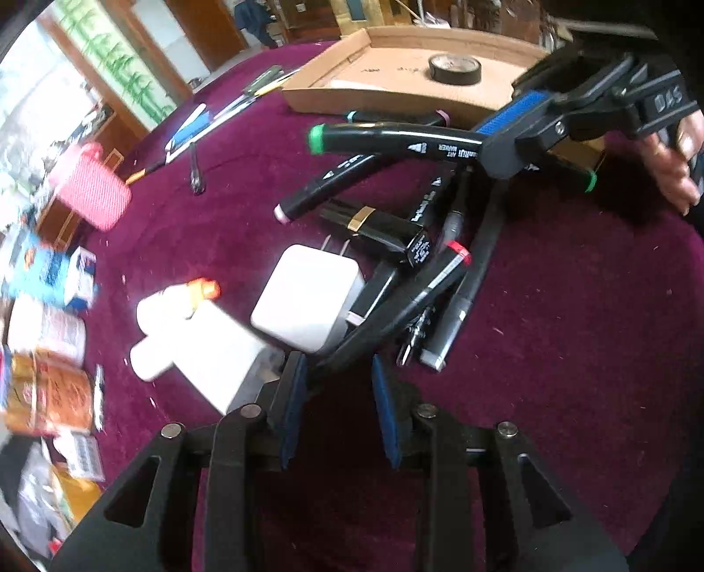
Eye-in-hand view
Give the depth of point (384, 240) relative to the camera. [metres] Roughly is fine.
0.13 metres
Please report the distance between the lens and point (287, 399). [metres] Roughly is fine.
0.09 metres
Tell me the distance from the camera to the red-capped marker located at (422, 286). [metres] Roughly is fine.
0.12 metres
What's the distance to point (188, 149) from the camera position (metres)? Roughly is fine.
0.30 metres
